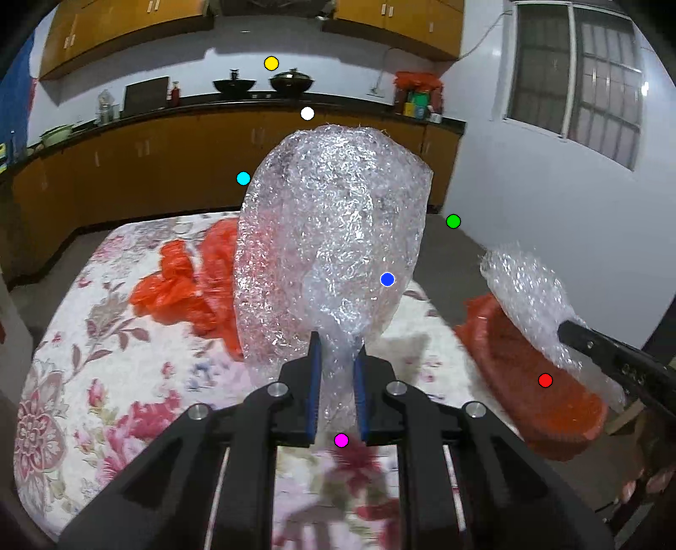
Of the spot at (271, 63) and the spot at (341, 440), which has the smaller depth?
The spot at (341, 440).
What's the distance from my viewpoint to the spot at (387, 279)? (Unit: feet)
Approx. 0.4 ft.
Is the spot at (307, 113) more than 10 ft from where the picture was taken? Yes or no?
No.
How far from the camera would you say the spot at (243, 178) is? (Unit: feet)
Approx. 5.0 ft.
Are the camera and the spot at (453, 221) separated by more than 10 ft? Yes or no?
No.
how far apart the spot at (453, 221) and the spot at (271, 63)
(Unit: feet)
Approx. 6.6 ft.
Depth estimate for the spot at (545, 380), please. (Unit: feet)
Approx. 1.1 ft.
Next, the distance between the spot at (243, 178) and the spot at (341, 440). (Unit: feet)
Approx. 5.4 ft.
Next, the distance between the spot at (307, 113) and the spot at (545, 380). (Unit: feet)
Approx. 5.6 ft.
